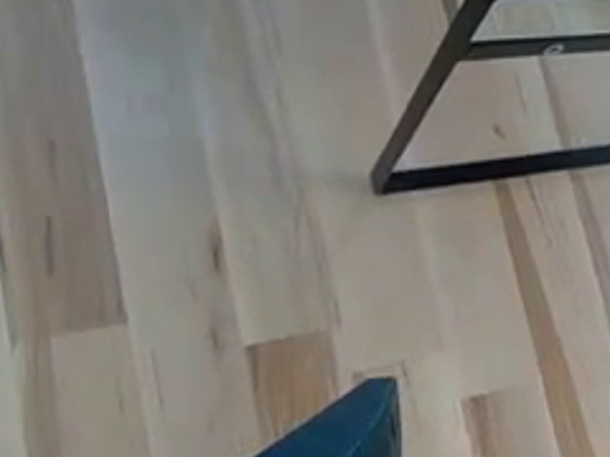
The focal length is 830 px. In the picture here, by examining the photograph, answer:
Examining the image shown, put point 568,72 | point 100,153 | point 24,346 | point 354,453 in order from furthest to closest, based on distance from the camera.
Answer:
point 568,72, point 100,153, point 24,346, point 354,453

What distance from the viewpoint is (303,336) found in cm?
37.6

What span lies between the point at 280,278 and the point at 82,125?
0.349ft

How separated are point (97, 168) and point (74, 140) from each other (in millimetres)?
15

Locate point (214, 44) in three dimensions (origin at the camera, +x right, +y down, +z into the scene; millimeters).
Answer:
(-39, -85, 408)

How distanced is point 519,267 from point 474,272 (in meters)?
0.025

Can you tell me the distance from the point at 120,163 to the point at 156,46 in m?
0.058

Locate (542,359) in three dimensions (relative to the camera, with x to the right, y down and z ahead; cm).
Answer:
(11.5, 6.4, 38.8)

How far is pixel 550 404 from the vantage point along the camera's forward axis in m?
0.382

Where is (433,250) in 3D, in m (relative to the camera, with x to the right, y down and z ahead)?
(0.062, 0.010, 0.395)

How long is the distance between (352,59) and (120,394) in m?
0.189

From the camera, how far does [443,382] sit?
37.9cm

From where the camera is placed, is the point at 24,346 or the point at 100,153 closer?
the point at 24,346

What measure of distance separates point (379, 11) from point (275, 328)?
17.0cm

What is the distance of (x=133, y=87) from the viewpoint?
1.304ft

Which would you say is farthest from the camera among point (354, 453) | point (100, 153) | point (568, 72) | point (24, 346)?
point (568, 72)

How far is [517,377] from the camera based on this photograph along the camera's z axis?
0.384 meters

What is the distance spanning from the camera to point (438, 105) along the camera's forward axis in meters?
0.417

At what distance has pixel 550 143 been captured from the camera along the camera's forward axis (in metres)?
0.420

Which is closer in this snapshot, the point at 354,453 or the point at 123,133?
the point at 354,453

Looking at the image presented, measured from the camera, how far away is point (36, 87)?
392mm

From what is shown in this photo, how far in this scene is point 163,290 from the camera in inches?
14.73

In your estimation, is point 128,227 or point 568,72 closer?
point 128,227
